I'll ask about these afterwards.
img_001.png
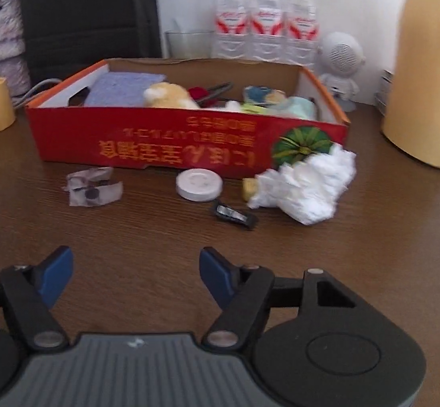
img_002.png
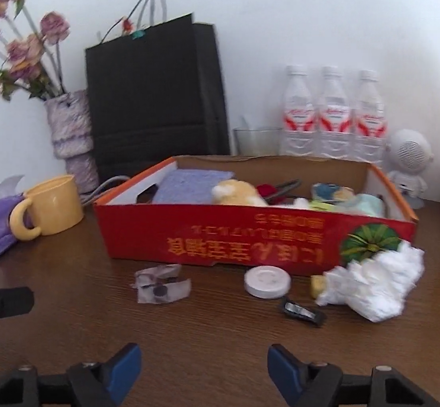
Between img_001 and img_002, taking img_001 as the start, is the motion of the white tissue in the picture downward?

Yes.

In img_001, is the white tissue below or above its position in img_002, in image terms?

Above.

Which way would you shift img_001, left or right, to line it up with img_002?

Right.

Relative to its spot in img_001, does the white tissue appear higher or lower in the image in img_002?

Lower.

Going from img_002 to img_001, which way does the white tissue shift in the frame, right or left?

Left.

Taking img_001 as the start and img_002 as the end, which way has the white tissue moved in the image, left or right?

Right.

